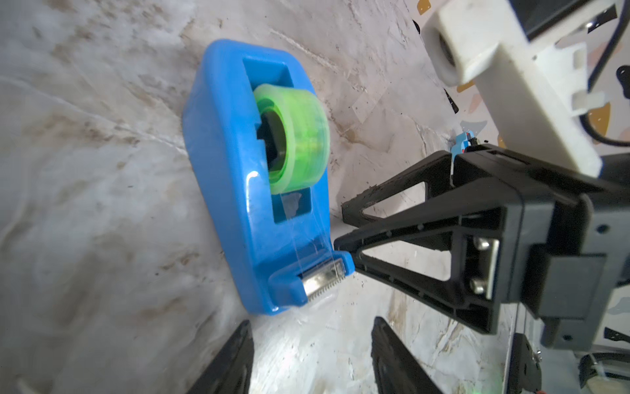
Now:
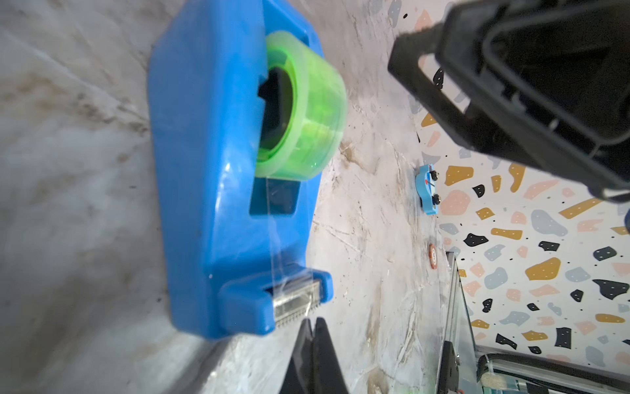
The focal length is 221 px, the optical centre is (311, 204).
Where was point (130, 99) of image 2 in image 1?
[124, 120]
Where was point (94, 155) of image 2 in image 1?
[99, 166]
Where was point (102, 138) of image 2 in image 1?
[104, 152]
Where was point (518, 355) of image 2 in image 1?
out of view
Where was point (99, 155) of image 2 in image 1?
[103, 165]
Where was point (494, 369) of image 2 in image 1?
[607, 373]
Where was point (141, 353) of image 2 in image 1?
[145, 314]
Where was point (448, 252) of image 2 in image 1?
hidden
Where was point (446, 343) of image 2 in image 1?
[517, 335]
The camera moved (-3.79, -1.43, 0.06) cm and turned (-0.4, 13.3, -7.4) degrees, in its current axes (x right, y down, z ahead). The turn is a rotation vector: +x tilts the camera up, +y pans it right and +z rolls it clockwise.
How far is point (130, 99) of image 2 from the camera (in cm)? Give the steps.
Match in image 1: (124, 120)
Lens distortion: small, but non-square pixels can throw off triangulation
Estimated depth ≈ 8.0 cm
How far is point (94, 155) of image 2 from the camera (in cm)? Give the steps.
Match in image 1: (99, 166)
Lens distortion: small
Without the rotation = (99, 166) rotated by (0.4, -13.3, 7.4) degrees = (-21, 112)
Shift in x = -21 − 94 = -115 px
Pixels from centre = -21 − 311 = -332 px
Depth = (focal length × move right − pixels from centre × move ahead) / shift = (221 × (-3.79) − (-332) × 0.06) / (-115) = (-837.59 − (-19.92)) / (-115) = -817.67 / (-115) = 7.1 cm
